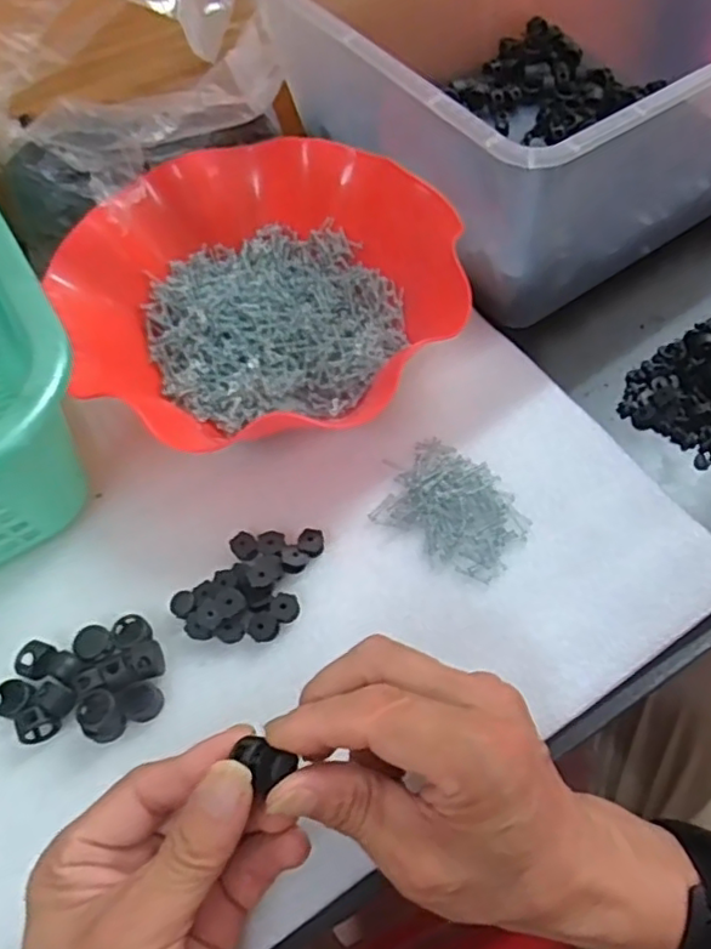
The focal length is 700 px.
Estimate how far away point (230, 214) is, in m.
0.379
